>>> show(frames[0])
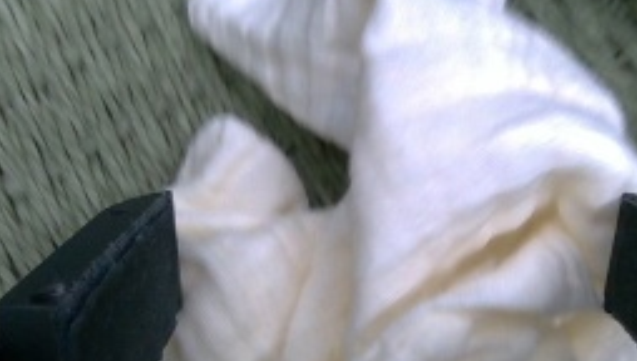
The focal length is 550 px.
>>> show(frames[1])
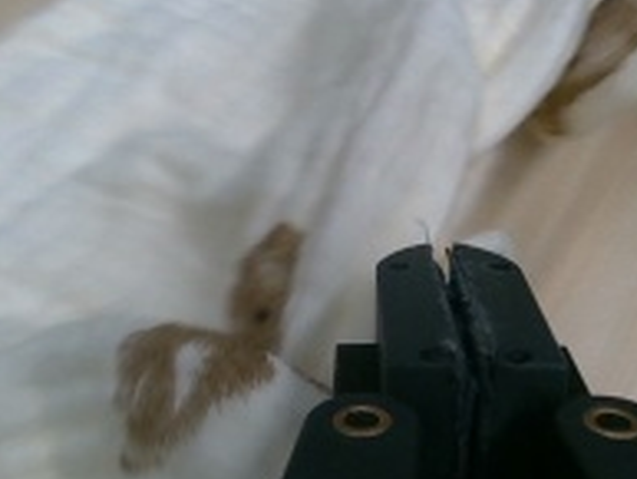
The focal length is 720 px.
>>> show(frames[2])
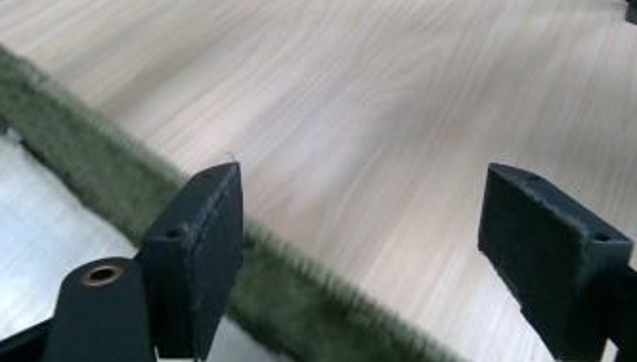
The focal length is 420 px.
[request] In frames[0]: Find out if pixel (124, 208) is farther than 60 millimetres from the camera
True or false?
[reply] True.
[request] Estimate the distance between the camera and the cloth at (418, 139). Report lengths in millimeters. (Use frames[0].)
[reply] Roughly 94 millimetres.
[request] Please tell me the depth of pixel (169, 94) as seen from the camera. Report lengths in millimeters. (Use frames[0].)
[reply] Looks like 151 millimetres.
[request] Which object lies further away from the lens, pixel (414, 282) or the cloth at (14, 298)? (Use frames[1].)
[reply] I think the cloth at (14, 298).
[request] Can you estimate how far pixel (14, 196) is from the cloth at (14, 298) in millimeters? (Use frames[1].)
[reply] Best guess: 27 millimetres.
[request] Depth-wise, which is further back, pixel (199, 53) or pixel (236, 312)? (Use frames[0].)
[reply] Pixel (199, 53) is further.
